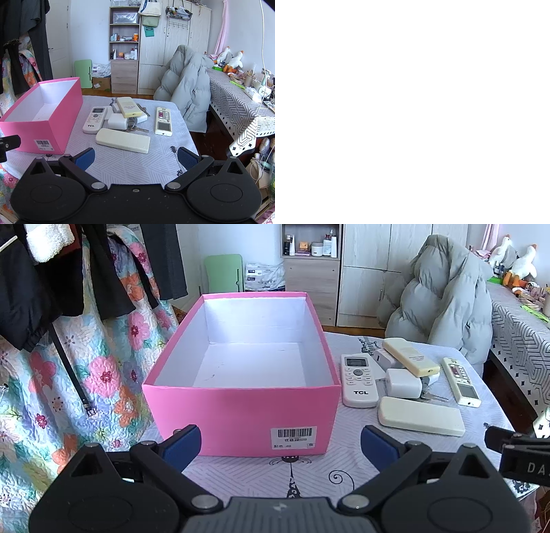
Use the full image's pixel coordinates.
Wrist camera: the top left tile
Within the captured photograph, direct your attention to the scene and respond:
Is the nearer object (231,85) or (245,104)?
(245,104)

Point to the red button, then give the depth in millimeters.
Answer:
[161, 114], 427 millimeters

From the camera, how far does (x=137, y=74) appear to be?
2018 millimetres

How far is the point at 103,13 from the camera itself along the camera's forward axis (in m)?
1.605

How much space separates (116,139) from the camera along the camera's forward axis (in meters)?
0.323

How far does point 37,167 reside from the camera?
0.065m

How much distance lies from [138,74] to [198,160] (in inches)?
81.57

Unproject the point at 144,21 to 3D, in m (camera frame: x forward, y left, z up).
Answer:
(1.419, -0.120, 1.392)

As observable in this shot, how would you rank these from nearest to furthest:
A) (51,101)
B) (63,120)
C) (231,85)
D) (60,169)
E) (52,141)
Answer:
(60,169) → (52,141) → (63,120) → (51,101) → (231,85)

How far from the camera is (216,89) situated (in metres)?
0.721

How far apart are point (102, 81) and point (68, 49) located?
3.190ft

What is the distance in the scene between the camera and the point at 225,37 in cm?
114.8

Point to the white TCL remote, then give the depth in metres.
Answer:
[94, 120], 0.379 metres

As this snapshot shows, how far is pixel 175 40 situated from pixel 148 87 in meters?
0.934

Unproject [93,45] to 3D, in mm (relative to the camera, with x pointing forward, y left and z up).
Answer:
(1975, 771, 1358)

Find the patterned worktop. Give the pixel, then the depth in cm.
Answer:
(137,165), 27.7 cm

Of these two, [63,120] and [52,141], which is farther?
[63,120]

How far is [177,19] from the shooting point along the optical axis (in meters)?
1.386

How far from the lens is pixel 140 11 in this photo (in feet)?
4.207

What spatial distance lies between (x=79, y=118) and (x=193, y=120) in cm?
82.5
